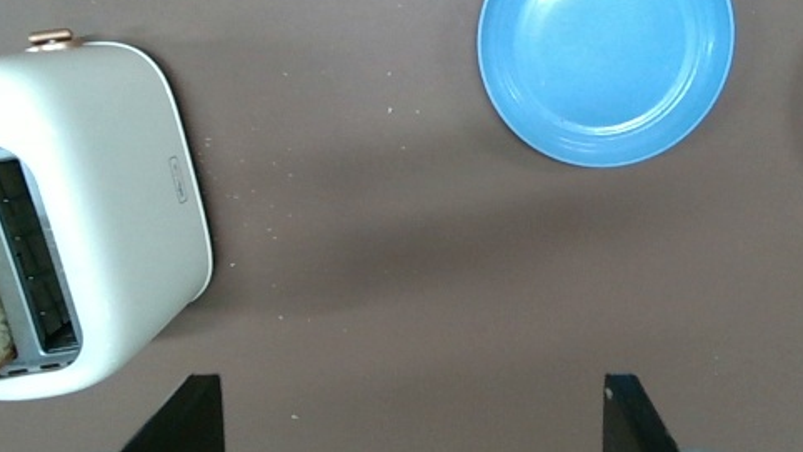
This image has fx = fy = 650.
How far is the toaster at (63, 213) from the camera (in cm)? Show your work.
Real span: about 21.6 cm
Edge pixels: (21, 50), (105, 376)
Span in the image = sqrt((105 - 21)^2 + (376 - 50)^2) = 337 px
Depth = focal length * real span / span in the image = 650 * 21.6 / 337 = 41.7 cm
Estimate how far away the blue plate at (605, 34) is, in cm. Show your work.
Real span: about 19.8 cm
Edge pixels: (478, 38), (733, 38)
Span in the image = 733 - 478 = 255 px
Depth = focal length * real span / span in the image = 650 * 19.8 / 255 = 50.5 cm
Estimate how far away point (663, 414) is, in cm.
58.8
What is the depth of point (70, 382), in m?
0.414
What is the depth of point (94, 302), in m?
0.402
